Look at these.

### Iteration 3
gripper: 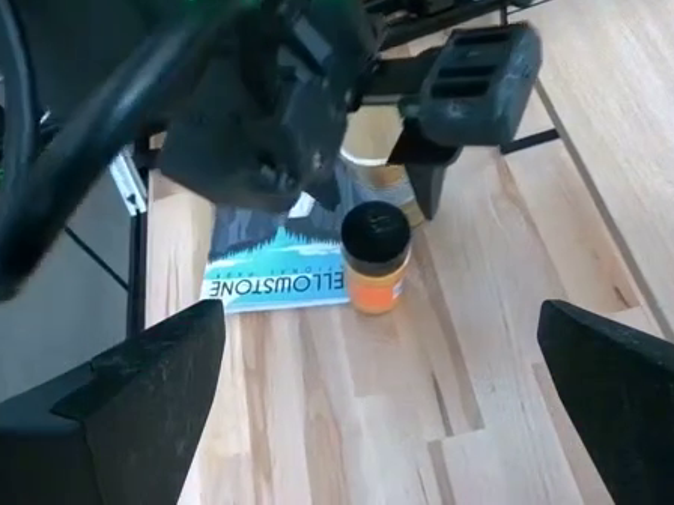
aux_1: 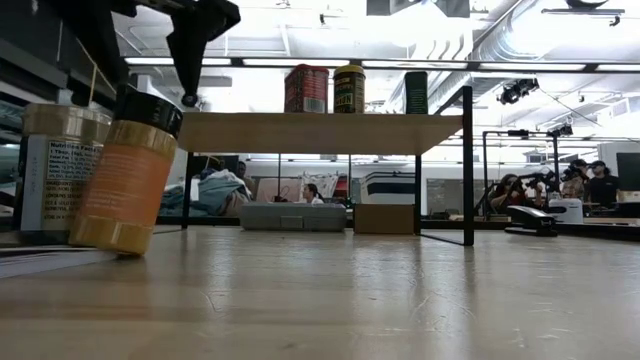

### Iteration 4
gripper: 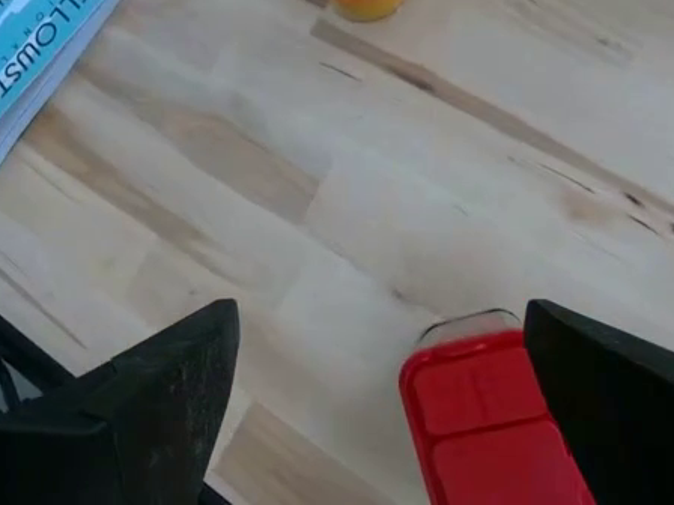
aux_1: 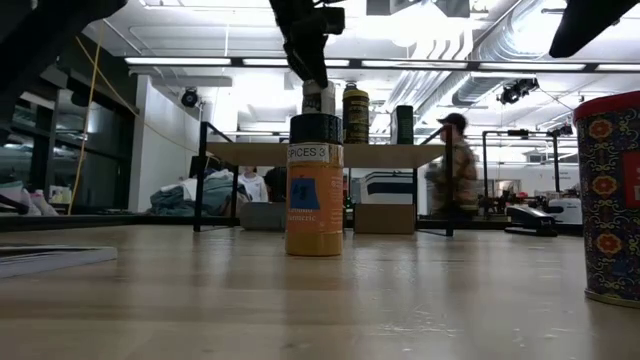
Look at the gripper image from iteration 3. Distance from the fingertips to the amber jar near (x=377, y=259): 192 mm.
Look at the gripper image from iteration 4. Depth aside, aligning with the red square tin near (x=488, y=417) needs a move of 34 mm right and 46 mm down.
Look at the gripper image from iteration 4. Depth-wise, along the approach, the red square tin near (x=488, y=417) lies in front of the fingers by 22 mm.
